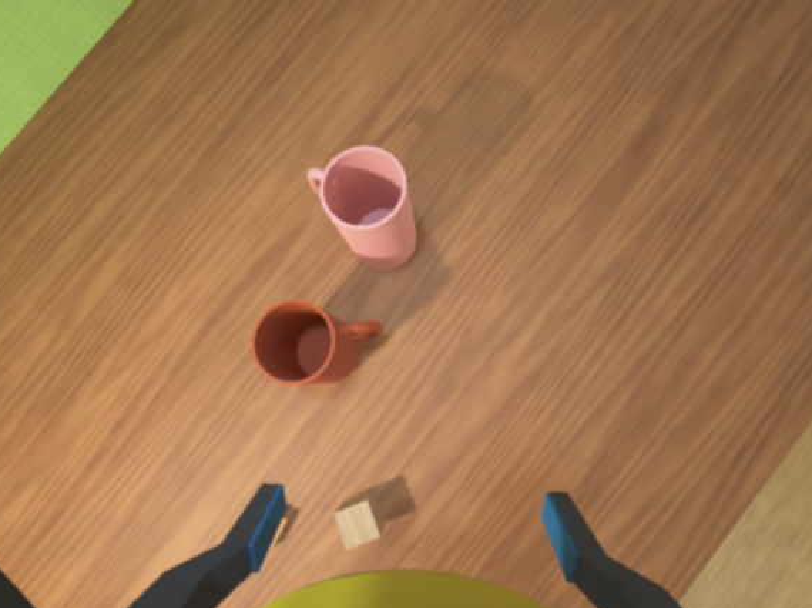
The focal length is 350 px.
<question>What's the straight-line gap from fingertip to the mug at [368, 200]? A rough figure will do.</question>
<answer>34 cm</answer>
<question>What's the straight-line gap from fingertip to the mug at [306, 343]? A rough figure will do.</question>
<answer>31 cm</answer>
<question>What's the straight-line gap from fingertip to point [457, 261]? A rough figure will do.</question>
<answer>32 cm</answer>
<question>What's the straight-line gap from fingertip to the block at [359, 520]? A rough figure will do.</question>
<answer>25 cm</answer>
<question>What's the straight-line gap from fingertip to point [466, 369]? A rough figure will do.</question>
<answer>27 cm</answer>
